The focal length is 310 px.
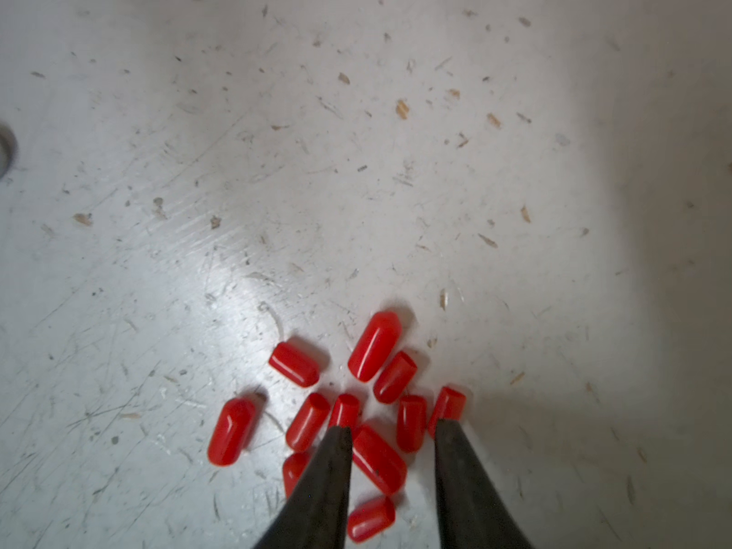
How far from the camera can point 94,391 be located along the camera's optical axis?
0.128 metres

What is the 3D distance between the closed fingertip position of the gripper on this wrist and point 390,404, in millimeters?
20

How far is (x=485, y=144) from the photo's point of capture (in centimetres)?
10.5

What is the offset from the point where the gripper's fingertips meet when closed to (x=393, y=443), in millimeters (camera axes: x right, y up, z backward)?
(5, -9, -20)

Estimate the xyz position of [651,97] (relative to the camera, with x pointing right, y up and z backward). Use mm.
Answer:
(97, 56, -98)

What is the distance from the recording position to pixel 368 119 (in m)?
0.109

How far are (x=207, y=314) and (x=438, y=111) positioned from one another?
0.110 m

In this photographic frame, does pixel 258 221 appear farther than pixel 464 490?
Yes

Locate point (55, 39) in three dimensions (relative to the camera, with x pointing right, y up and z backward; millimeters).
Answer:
(-115, 81, -120)

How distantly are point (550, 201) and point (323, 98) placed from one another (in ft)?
0.286

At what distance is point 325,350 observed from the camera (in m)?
0.116

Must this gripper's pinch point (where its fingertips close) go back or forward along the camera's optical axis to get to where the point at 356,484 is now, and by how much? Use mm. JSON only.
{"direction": "forward", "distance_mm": 23}

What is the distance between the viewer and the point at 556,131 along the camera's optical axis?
0.336ft

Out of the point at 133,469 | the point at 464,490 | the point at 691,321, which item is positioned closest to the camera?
the point at 464,490

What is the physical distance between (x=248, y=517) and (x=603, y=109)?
192 mm

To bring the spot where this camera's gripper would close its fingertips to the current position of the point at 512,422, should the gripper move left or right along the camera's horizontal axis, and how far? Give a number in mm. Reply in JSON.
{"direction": "right", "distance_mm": 48}

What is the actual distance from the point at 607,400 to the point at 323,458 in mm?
101

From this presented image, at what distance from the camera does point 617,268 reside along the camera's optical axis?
0.103 m

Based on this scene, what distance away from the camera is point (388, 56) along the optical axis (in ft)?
0.351

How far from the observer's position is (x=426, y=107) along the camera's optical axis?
10.7 centimetres

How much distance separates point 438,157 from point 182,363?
0.395 feet

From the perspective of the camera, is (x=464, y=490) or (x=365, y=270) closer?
(x=464, y=490)

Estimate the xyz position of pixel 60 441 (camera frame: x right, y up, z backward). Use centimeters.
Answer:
(-12.3, -6.3, -13.2)

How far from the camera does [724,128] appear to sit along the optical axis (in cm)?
9.7

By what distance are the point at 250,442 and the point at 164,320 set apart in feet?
0.180

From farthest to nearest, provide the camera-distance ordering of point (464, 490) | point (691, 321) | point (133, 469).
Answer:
point (133, 469) > point (691, 321) > point (464, 490)
